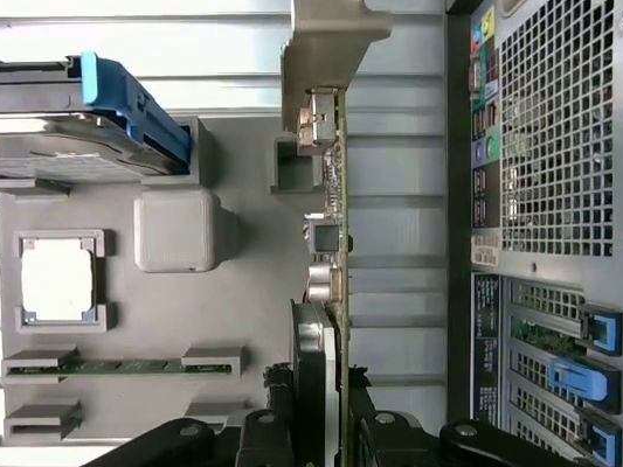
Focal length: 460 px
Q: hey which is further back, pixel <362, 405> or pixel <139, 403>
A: pixel <139, 403>
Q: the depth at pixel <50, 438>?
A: 27.1 centimetres
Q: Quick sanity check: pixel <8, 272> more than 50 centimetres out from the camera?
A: no
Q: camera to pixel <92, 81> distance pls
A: 13.8 centimetres
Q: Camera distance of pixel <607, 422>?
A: 16.7 centimetres
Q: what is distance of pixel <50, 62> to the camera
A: 15.0 centimetres
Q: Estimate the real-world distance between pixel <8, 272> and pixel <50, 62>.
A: 19.7 centimetres
